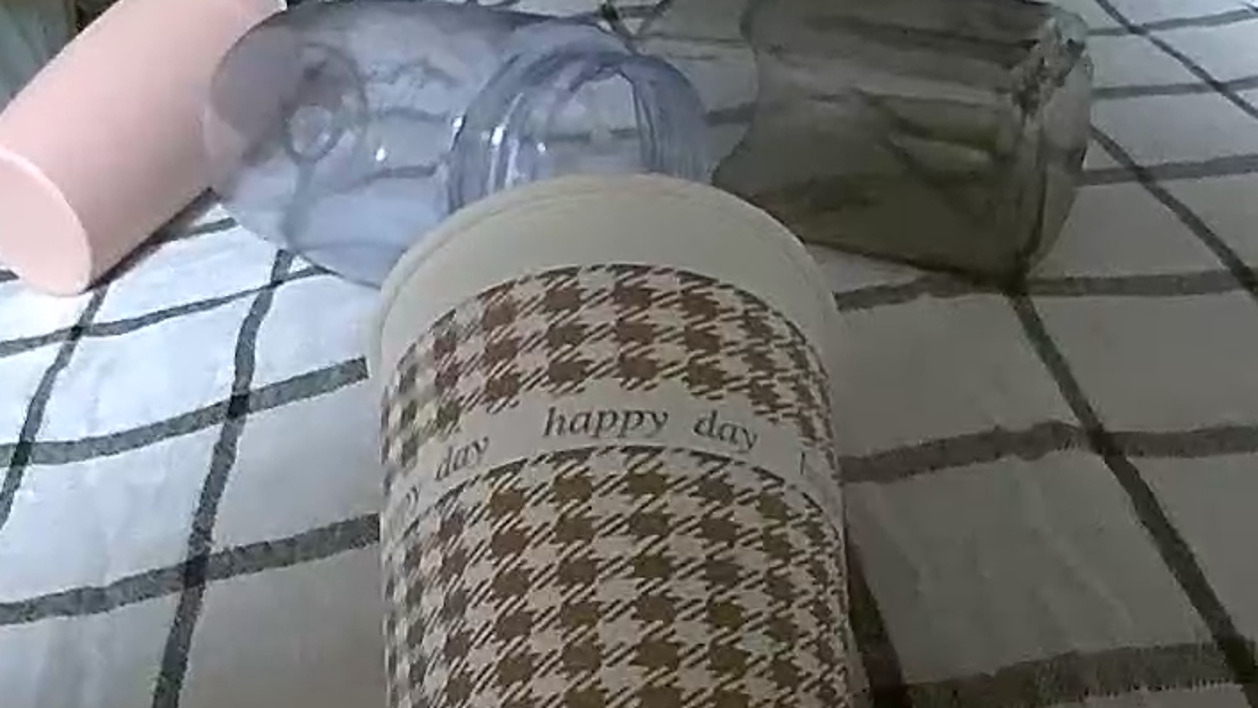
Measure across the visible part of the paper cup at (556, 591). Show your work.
Physical span ≈ 5.4 cm
Edges: (385, 603), (848, 571)
Span in the image = √((848 − 385)² + (603 − 571)²) = 464 px
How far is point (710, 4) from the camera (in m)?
0.239
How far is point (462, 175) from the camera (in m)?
0.201
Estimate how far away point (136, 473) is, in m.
0.229
